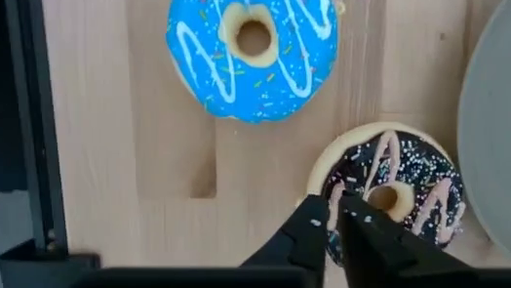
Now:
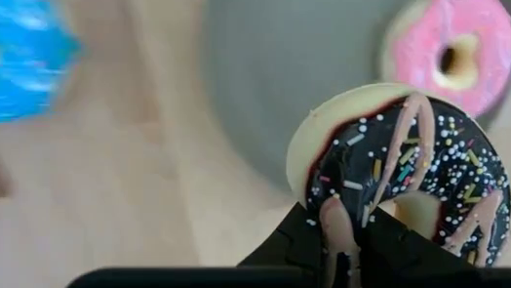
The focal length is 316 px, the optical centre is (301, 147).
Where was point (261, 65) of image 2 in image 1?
[508, 120]
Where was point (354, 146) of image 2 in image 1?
moved
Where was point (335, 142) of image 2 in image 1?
moved
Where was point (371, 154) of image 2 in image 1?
moved
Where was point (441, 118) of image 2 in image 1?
moved
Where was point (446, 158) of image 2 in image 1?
moved
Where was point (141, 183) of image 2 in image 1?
hidden
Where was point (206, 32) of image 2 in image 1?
[458, 78]
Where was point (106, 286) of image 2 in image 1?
on the gripper
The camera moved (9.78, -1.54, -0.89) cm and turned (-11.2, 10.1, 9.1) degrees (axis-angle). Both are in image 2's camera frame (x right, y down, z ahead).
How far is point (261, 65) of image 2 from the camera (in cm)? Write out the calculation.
Same point in image 1: (508, 120)
Lens distortion: small
Corrected for the turn = (508, 120) rotated by (11.2, -10.1, -9.1) degrees = (432, 34)
Parallax in x = 432 − 261 = 171 px
Pixels from centre = 432 − 301 = 131 px
Depth = (focal length × move right − pixels from centre × move ahead) / parallax = (316 × 9.78 − 131 × (-0.89)) / 171 = (3090.48 − (-116.59)) / 171 = 3207.07 / 171 = 18.8 cm
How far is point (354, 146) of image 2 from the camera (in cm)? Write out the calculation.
Same point in image 1: it moved, so can't triangulate
Depth ≈ 8.0 cm
